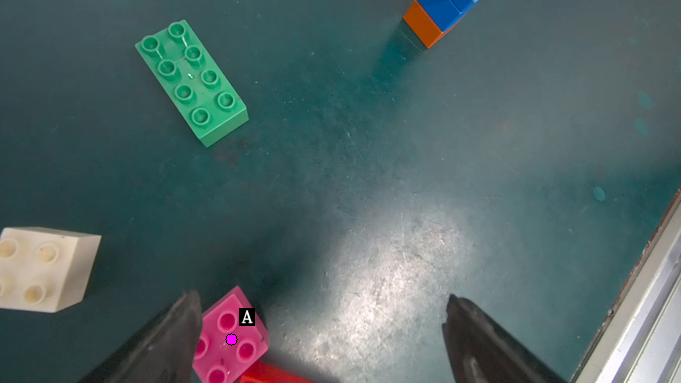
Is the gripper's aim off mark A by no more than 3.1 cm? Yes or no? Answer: no
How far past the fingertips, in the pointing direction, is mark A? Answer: around 1.7 cm
